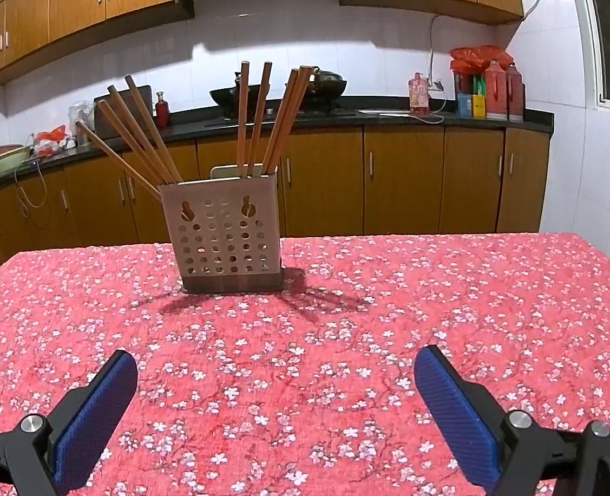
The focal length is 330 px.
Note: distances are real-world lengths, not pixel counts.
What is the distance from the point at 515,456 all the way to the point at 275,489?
0.180 m

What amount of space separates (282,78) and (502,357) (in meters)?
1.919

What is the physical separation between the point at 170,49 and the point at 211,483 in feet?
7.090

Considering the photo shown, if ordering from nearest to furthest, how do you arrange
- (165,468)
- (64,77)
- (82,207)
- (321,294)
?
(165,468), (321,294), (82,207), (64,77)

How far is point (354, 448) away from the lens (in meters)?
0.205

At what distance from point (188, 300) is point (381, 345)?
0.234m

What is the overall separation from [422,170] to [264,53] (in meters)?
1.134

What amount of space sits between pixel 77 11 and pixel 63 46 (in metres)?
0.309

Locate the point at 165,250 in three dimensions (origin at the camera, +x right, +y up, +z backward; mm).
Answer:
(-228, -4, -516)

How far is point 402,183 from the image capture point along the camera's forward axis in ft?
5.042

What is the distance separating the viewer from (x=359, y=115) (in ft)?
4.824

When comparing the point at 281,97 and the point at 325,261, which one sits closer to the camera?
the point at 325,261

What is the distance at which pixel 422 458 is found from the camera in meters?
0.192

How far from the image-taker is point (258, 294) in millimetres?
400

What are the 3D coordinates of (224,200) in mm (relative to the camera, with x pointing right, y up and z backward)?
(-86, 52, -352)

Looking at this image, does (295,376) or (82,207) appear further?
(82,207)

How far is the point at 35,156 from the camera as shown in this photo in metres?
1.617

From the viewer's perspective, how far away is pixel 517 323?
1.032ft

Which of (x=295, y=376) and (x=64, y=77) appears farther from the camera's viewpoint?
(x=64, y=77)

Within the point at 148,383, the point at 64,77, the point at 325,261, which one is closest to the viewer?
the point at 148,383

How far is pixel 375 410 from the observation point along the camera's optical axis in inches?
9.27

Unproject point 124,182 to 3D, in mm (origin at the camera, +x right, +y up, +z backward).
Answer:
(-866, 324, -1425)

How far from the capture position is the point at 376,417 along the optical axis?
22.9 centimetres
